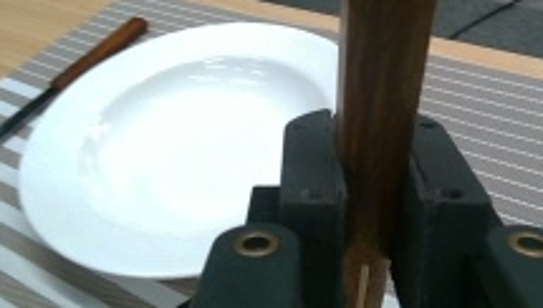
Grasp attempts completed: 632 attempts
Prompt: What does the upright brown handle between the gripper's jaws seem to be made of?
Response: It seems to be made of wood.

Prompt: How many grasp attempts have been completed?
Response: 632 grasp attempts have been completed.

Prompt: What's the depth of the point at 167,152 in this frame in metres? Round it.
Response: 0.35

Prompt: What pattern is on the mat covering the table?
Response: The mat has a pattern of stripes.

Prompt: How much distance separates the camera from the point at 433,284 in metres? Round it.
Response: 0.08

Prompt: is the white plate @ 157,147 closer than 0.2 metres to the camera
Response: nope

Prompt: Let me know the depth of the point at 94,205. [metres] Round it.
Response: 0.31

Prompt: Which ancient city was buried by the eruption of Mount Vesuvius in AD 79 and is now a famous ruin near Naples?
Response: The city was Pompeii.

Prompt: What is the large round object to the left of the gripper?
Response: A white plate

